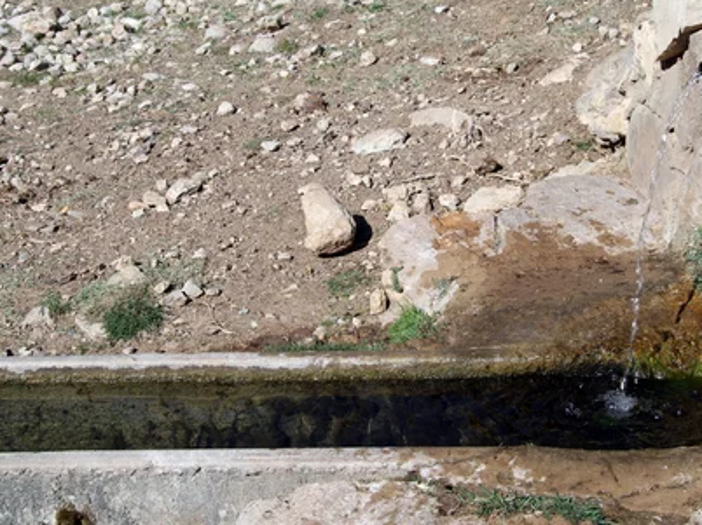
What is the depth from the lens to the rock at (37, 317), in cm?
638.3
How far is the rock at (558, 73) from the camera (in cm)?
796.1
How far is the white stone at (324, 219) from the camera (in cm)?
664.1
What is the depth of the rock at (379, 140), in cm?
752.7
